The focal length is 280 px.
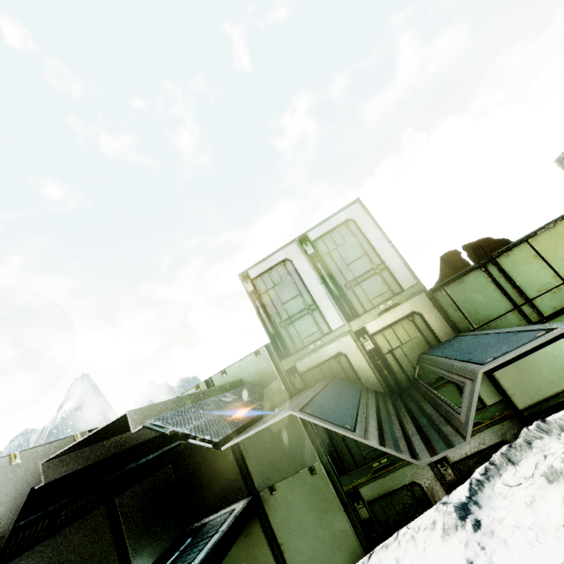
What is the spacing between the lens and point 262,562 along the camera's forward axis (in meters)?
5.85

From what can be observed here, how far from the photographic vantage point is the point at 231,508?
608 cm

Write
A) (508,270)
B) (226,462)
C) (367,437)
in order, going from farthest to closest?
(226,462) → (508,270) → (367,437)

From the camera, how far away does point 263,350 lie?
677 cm

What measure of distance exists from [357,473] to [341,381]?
184 cm

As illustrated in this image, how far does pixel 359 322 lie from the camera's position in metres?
6.25

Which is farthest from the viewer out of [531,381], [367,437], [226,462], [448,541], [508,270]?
[226,462]

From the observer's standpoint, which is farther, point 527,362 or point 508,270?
point 508,270

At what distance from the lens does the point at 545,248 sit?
540cm

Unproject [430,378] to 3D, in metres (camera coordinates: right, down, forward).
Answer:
(2.98, 1.94, 5.67)

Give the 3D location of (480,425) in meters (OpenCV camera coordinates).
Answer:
(3.71, 2.67, 5.26)

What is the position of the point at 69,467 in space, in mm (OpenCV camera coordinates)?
(-3039, 2649, 4027)

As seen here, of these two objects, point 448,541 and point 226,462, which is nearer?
point 448,541

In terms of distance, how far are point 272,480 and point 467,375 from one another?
5139 mm

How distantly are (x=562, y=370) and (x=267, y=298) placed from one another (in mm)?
5806

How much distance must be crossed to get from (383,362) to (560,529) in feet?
10.3

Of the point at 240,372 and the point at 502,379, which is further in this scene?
the point at 240,372

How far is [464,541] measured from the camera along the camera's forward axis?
12.9 feet

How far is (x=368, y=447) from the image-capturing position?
5.74 m

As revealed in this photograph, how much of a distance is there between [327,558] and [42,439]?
3381 inches

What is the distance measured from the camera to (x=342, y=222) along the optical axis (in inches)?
270

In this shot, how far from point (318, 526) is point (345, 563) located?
73cm

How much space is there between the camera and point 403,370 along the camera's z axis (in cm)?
584
